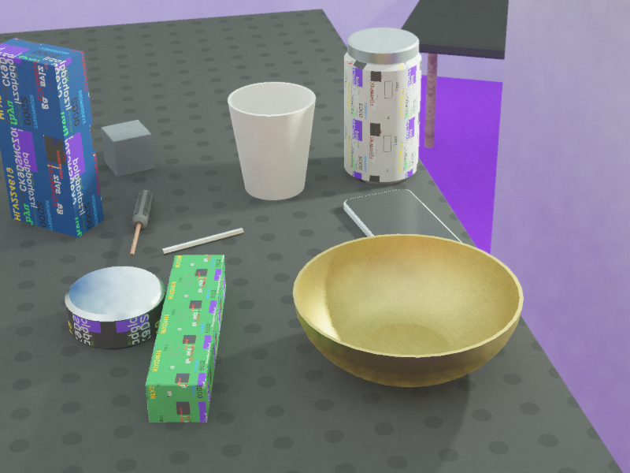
**Question:** The cup: how wide? Answer in m. No need to be exact. Answer in JSON.
**Answer:** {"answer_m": 0.08}

**Question:** Quick check: the jar wider than 0.2 meters? Answer in JSON.
**Answer:** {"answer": false}

**Question:** Find the depth of the jar. Answer in m. No need to be exact. Answer in JSON.
**Answer:** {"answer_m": 1.15}

**Question:** ok so the bowl and the cup, which one is further away from the camera in this shot
Answer in JSON.
**Answer:** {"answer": "cup"}

**Question:** Quick question, how long is the cup? Answer in m. No need to be exact. Answer in JSON.
**Answer:** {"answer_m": 0.13}

**Question:** How far does the jar extend at its longest? Answer in m. No need to be exact. Answer in JSON.
**Answer:** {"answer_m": 0.16}

